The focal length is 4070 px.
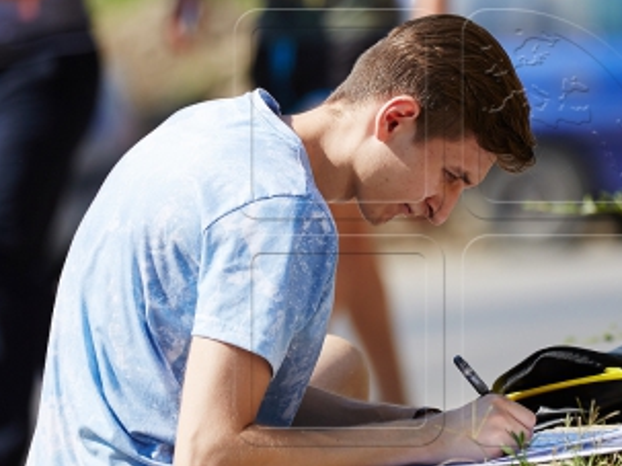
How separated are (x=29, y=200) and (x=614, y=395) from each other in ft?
14.6

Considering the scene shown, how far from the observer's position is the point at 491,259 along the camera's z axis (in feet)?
82.6

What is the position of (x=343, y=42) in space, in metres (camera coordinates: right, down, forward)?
(0.08, -0.47, 10.08)

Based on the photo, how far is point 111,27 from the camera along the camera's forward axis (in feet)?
129

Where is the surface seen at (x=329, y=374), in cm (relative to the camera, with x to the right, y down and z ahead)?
(3, 26, 754)

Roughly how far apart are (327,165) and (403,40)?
240 millimetres

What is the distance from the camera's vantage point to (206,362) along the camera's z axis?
6197 millimetres

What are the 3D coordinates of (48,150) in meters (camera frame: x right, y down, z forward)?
(-0.76, -0.24, 11.83)

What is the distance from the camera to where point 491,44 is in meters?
6.67

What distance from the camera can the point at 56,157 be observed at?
11877 millimetres

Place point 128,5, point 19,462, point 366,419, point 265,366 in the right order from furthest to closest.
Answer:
point 128,5, point 19,462, point 366,419, point 265,366

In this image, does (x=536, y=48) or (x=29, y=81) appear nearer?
(x=536, y=48)

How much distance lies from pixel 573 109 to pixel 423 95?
3.52 feet

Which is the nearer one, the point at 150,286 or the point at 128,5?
the point at 150,286

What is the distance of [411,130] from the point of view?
652 centimetres

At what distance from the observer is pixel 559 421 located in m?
7.62

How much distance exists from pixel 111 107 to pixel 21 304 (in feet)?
30.9

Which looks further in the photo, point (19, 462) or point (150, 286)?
point (19, 462)

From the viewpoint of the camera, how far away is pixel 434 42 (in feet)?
21.4

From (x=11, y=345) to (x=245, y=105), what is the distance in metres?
5.19

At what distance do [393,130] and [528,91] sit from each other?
0.52 meters

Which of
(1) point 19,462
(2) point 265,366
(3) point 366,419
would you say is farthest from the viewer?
(1) point 19,462

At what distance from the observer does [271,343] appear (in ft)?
20.4
